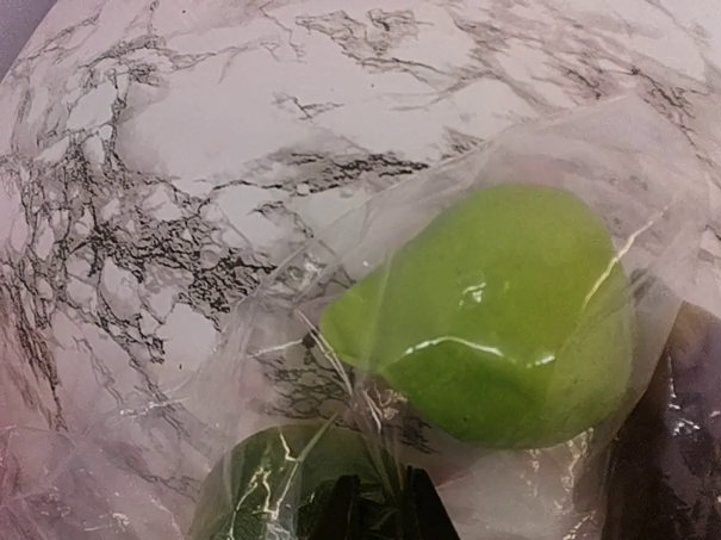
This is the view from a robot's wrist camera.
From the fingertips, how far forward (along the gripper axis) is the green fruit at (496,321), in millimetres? 24 mm more.
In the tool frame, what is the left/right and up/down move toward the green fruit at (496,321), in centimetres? Move the gripper 2.9 cm right and 3.5 cm up.
